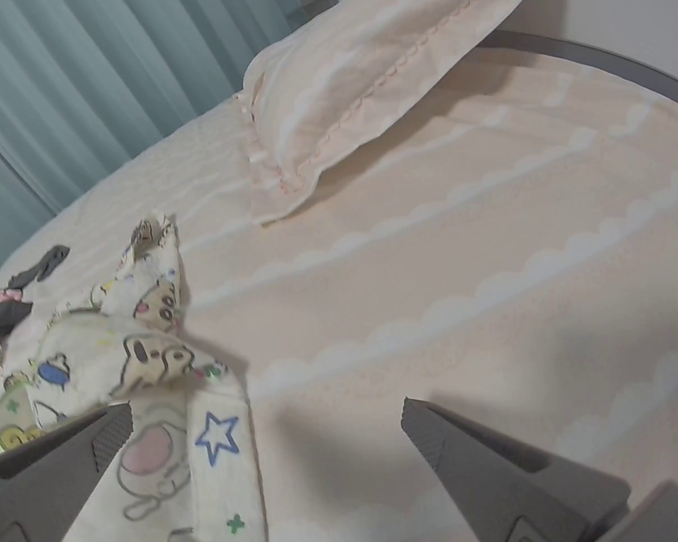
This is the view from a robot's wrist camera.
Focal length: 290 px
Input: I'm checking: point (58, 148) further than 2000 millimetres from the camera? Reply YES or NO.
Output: NO
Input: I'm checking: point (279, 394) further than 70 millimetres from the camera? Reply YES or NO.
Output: YES
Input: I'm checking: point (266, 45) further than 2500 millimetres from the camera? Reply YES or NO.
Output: NO
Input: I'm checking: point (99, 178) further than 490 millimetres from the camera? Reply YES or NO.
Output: YES
